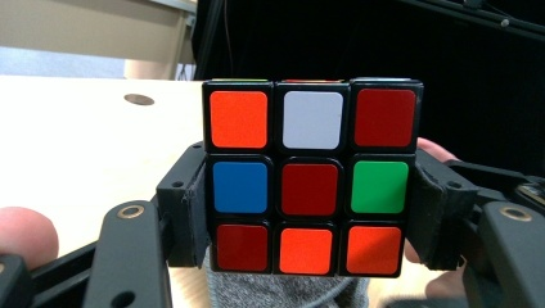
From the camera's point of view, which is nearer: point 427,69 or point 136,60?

point 427,69

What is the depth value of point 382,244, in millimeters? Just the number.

88

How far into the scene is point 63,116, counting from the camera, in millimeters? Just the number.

349

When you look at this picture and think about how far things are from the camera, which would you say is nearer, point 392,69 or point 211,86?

point 211,86

